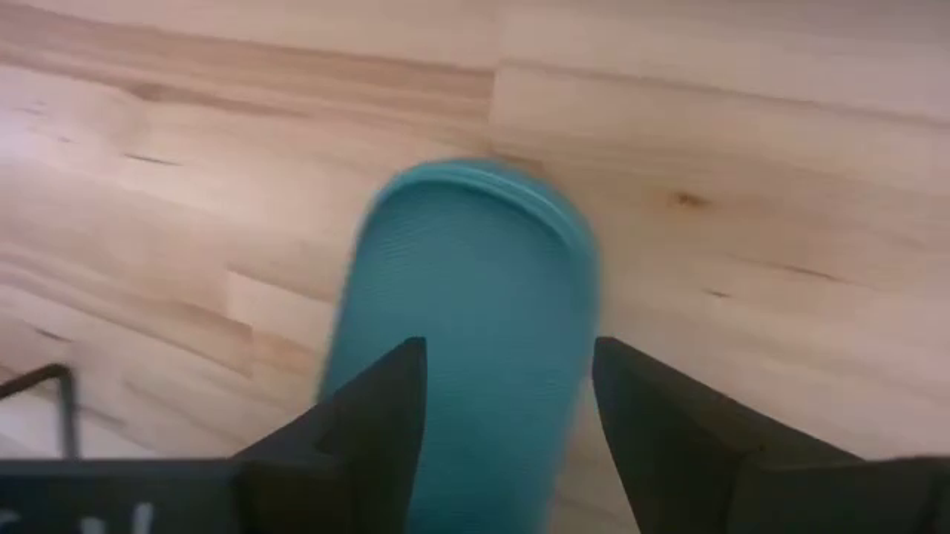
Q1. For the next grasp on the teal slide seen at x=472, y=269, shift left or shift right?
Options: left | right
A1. left

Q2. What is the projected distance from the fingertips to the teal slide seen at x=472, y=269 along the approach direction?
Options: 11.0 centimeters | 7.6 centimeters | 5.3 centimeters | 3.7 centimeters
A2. 5.3 centimeters

